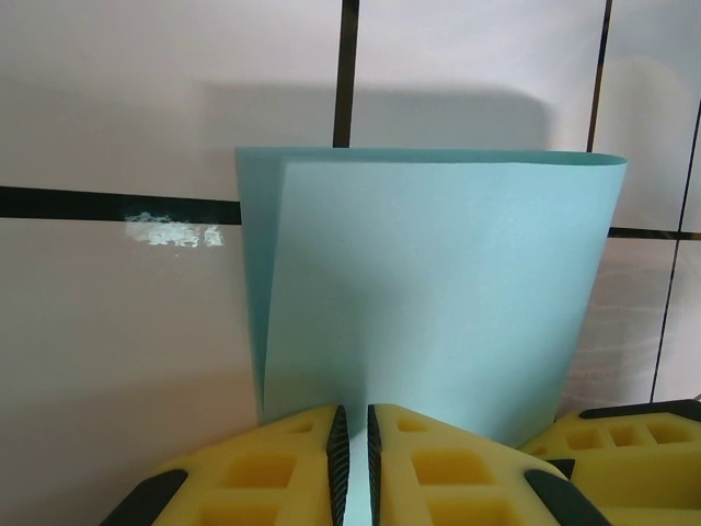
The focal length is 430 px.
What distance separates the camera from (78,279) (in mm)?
61

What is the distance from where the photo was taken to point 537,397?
0.137 metres

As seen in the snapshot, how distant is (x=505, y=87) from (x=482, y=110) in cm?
1.1

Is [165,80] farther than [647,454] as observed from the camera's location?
No

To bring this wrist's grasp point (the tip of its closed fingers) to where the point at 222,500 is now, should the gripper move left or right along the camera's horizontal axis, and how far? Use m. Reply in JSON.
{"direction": "left", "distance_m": 0.018}

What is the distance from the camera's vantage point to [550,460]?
0.430ft

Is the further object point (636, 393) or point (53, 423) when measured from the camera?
point (636, 393)

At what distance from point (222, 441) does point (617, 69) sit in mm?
165

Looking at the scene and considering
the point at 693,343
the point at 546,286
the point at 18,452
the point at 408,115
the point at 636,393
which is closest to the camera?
the point at 18,452

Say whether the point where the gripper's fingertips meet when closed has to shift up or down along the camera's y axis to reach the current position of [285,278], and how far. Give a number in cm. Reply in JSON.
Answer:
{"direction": "up", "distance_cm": 3.2}

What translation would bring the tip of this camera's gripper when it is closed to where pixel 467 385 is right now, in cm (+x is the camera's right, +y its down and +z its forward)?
(3.0, -0.3, 2.0)

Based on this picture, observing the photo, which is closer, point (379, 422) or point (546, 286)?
point (379, 422)

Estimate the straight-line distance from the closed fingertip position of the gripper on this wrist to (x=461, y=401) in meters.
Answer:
0.035

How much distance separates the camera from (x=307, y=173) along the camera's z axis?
7.1 centimetres

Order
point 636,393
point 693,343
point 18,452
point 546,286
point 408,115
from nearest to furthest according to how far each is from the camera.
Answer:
point 18,452 → point 408,115 → point 546,286 → point 636,393 → point 693,343

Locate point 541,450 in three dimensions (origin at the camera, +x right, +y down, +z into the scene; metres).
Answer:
(0.061, 0.059, 0.137)

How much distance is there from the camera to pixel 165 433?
0.072m

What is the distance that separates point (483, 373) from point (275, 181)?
0.250 feet

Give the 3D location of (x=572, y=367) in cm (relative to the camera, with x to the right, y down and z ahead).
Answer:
(8.2, 3.7, 15.8)

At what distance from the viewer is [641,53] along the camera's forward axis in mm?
154

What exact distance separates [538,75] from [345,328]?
91 millimetres

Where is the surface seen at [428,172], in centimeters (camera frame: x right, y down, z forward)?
(1.5, -1.8, 8.2)

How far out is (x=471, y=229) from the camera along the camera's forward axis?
93mm

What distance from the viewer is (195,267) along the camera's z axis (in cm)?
7.1

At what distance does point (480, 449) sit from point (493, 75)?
8.8cm

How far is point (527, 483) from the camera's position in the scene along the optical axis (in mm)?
60

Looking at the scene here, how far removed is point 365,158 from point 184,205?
3.3 centimetres
